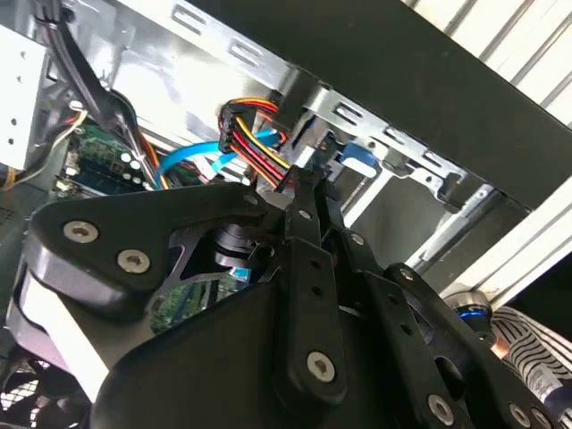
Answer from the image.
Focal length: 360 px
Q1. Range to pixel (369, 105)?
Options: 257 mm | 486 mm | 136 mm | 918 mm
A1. 136 mm

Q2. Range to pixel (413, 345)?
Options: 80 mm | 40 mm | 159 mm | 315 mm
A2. 80 mm

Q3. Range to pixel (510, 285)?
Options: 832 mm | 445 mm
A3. 445 mm

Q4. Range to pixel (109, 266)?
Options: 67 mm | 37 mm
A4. 67 mm

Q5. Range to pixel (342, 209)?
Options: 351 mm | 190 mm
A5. 190 mm

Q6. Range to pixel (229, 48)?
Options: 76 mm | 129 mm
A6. 129 mm

